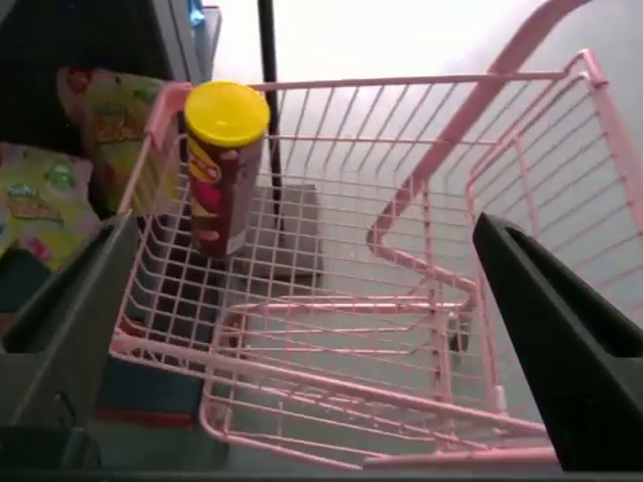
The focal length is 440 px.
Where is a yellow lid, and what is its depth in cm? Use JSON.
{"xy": [225, 106], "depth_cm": 36.6}
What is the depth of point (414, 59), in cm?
166.8
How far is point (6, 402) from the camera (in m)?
0.067
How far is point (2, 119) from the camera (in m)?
0.696
